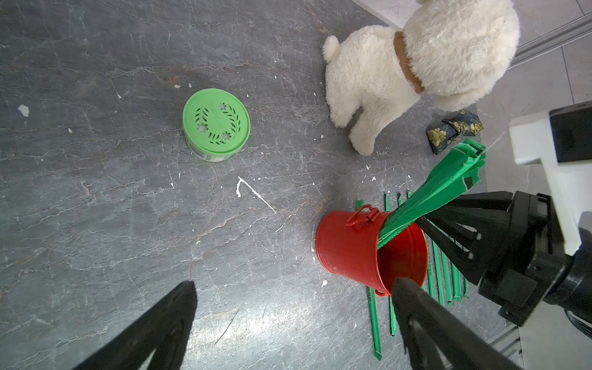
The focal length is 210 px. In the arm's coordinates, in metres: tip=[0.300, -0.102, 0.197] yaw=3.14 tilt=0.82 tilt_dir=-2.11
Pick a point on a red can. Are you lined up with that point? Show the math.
Red can: at (345, 247)
Spot straight below the gripper: (224, 251)
Error right in the image ≈ 0.131 m
Error up in the image ≈ 0.003 m
Image right, in the arm's axes = (cos(yaw), sin(yaw)) = (cos(3.14), sin(3.14)) = (-1.000, 0.002)
Image up, in the arm's axes = (-sin(yaw), cos(yaw)) = (-0.002, -1.000)
Move = error right * image right + error up * image up = 0.131 * (-1.000, 0.002) + 0.003 * (-0.002, -1.000) = (-0.131, -0.003) m
Target = tip + move = (0.300, -0.102) + (-0.131, -0.003) = (0.169, -0.105) m
Distance to move = sqrt((-0.131)^2 + (-0.003)^2) = 0.131 m
Lined up (within 0.02 m)? 0.131 >= 0.02, so no
